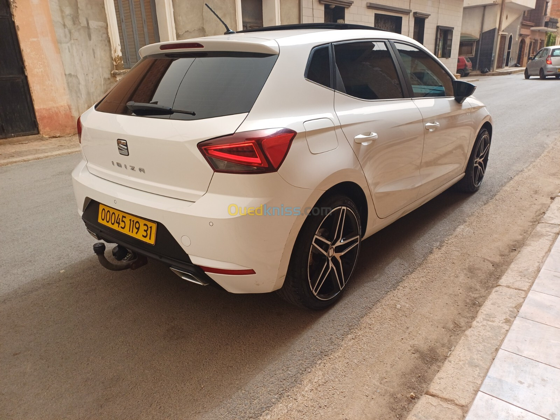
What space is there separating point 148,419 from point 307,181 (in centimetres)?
142

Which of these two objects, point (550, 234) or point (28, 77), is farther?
point (28, 77)

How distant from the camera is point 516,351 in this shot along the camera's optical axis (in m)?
2.33

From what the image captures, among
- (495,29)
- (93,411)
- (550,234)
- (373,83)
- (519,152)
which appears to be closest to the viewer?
(93,411)

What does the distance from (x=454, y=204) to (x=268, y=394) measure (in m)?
3.39

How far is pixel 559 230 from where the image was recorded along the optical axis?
3814mm

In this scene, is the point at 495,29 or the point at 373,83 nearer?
the point at 373,83

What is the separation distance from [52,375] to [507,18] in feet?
147

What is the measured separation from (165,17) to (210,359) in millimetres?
11335

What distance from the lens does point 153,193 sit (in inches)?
93.8

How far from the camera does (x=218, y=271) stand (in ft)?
7.32

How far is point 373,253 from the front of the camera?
11.9 feet

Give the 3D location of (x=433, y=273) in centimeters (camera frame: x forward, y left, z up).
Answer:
(330, -118, -49)

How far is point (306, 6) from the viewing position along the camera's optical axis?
1616 cm

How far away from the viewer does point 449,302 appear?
2920 millimetres

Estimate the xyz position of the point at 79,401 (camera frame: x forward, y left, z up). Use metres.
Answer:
(2.11, 0.99, -0.95)

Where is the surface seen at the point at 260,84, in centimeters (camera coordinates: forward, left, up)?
(230, 10, 68)

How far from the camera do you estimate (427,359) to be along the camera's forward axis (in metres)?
2.37

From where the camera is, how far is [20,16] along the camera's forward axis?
881cm

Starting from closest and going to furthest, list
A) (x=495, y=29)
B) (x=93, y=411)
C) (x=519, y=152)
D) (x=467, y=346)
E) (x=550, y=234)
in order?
(x=93, y=411) → (x=467, y=346) → (x=550, y=234) → (x=519, y=152) → (x=495, y=29)

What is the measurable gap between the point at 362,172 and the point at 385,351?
1101 mm

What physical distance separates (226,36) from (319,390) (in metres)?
2.10

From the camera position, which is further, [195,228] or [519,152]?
[519,152]
